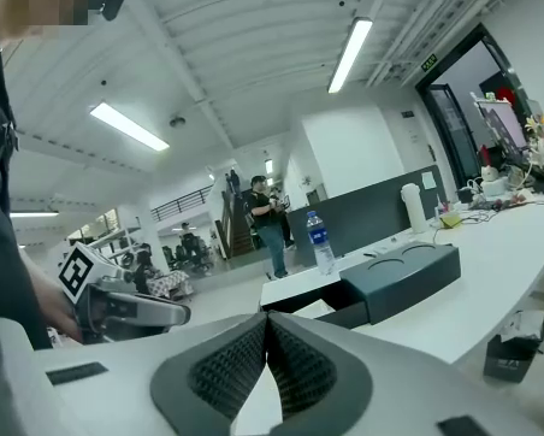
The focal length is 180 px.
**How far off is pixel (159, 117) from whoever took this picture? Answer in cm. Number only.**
210.4

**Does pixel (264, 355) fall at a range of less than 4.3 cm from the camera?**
Nope.

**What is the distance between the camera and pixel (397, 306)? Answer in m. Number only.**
0.282

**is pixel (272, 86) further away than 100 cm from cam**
Yep.

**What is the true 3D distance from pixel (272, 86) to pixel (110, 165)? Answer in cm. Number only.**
303.6

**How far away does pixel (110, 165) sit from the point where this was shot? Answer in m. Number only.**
2.509

